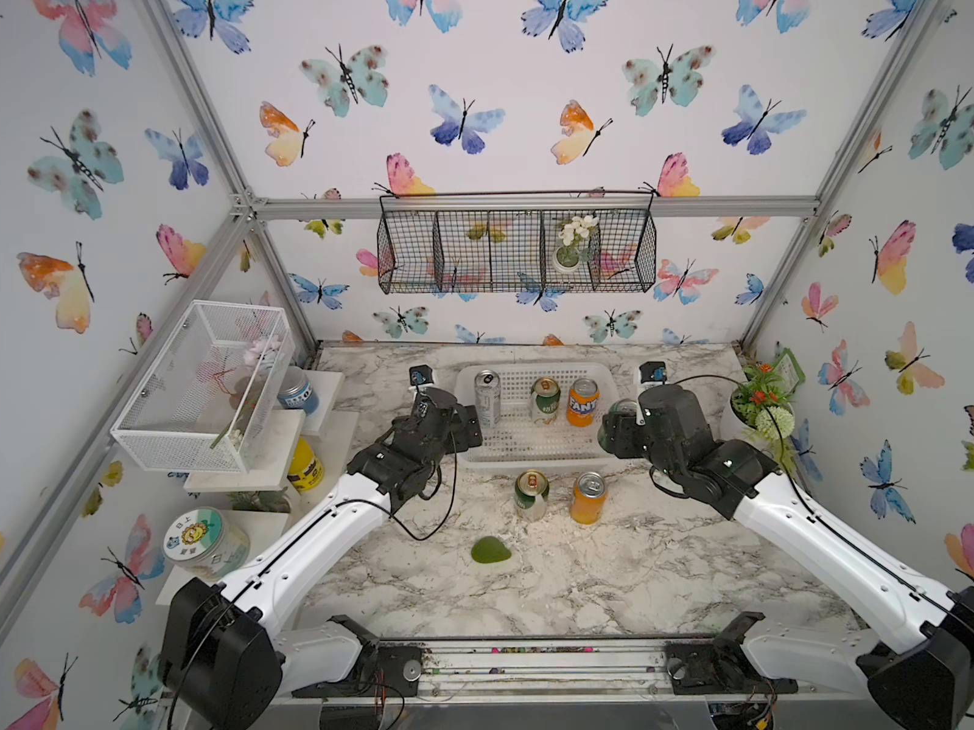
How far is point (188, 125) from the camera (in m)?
0.803
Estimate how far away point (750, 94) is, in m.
0.822
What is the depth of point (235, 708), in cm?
39.9
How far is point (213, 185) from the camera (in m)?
0.878
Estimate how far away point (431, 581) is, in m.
0.848
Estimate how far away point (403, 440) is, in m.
0.608
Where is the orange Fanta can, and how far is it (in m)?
(582, 407), 0.992 m
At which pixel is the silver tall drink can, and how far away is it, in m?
(487, 382), 0.959 m
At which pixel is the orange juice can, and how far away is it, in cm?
(588, 489), 84.4 cm
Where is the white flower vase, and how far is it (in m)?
(567, 255), 0.972 m
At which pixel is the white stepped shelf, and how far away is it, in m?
(264, 495), 0.852 m
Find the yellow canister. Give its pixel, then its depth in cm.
(306, 469), 89.2 cm
